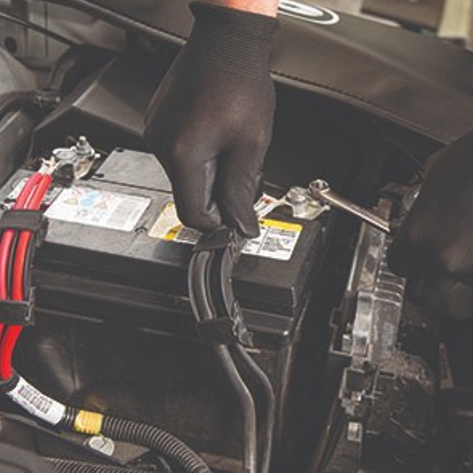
(1) Quick one: depth of the battery label at 260,246, in meters?
Solution: 0.935 m
(2) Guess how far the black nitrile glove at 215,117 is from the lens. In meters, please.
Solution: 0.933 m
(3) Would you say the car battery sits under 2 m away from the camera? Yes or no?
Solution: Yes
